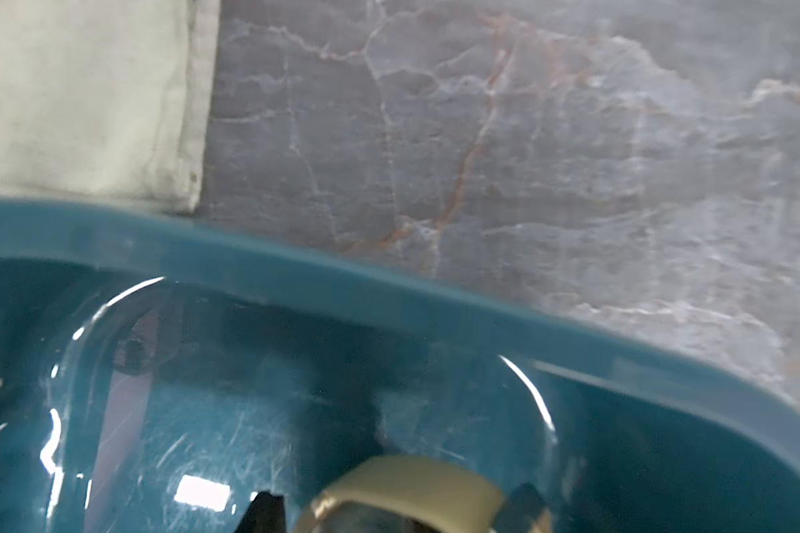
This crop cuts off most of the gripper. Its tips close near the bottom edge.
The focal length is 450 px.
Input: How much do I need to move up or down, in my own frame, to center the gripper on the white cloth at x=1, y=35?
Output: 0.086m up
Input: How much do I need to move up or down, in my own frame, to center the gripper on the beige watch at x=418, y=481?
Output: 0.008m up
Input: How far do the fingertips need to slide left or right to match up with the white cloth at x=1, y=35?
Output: 0.073m to the left
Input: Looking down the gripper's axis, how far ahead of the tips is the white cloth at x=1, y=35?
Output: approx. 0.046m
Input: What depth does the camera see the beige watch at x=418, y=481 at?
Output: approx. 0.094m
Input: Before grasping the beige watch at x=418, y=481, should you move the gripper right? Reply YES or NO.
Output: YES
